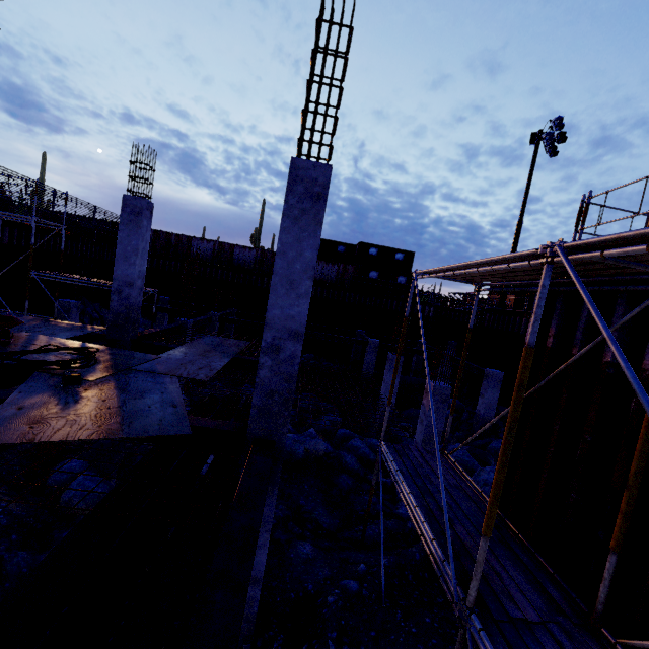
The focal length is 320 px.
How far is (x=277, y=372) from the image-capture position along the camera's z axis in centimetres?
486

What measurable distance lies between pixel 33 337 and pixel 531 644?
10.7 metres

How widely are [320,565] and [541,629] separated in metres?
4.54

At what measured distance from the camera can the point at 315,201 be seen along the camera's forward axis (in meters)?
4.66

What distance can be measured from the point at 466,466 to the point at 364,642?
799cm

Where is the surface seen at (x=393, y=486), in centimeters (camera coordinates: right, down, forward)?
(239, 556, 1116)

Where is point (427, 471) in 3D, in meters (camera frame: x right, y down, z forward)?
(2.07, 2.94, 6.52)

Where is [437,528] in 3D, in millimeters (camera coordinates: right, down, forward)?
(1684, 3043, 4832)

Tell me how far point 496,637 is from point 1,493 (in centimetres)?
1171

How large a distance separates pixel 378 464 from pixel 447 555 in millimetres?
3220

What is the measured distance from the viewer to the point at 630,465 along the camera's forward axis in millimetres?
3680

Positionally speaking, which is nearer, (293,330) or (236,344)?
(293,330)

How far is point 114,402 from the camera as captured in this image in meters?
5.27

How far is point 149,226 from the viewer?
975 cm

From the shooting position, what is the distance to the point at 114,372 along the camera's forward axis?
6445 mm

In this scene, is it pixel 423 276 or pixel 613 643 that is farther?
pixel 423 276

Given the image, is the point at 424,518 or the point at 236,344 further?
the point at 236,344

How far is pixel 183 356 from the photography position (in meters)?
8.75

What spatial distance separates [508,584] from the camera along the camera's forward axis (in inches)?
156

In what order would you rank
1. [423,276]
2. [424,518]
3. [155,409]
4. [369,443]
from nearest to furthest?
[424,518] < [155,409] < [423,276] < [369,443]

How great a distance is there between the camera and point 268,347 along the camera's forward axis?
190 inches

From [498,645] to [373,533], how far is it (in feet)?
17.7

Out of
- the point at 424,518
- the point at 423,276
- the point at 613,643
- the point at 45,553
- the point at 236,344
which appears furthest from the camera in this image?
the point at 236,344
